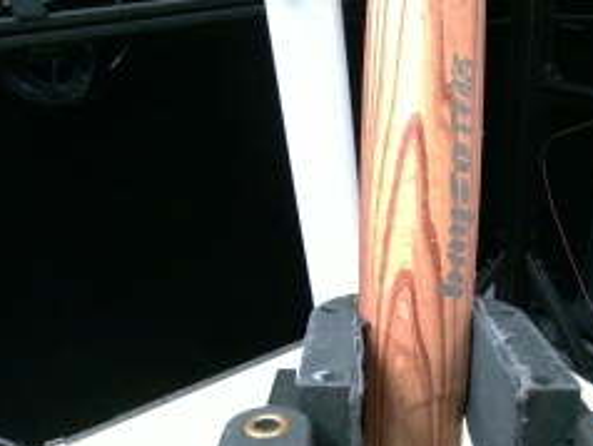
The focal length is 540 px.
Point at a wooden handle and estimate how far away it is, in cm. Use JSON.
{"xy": [424, 33], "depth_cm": 8.4}
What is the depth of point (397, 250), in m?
0.090
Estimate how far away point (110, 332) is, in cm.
112.0
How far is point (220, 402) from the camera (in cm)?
58.4
